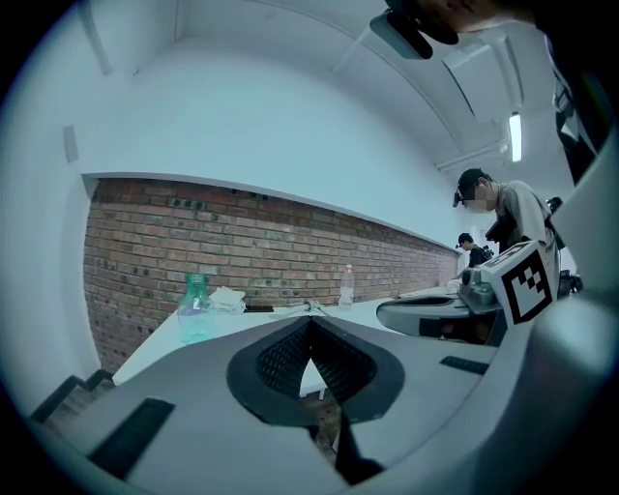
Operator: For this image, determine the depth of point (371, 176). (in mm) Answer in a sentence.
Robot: Seen from the camera, point (371, 176) lies at a depth of 619 mm.
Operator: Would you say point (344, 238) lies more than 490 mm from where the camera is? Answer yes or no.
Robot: yes
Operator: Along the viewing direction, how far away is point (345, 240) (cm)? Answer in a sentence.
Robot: Along the camera's viewing axis, point (345, 240) is 64.3 cm out.
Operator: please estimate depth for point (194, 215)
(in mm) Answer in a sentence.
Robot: Point (194, 215) lies at roughly 456 mm from the camera.
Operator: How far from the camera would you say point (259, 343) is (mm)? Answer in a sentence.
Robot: In this image, the depth of point (259, 343) is roughly 65 mm.
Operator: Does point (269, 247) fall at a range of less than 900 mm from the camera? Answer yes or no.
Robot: yes
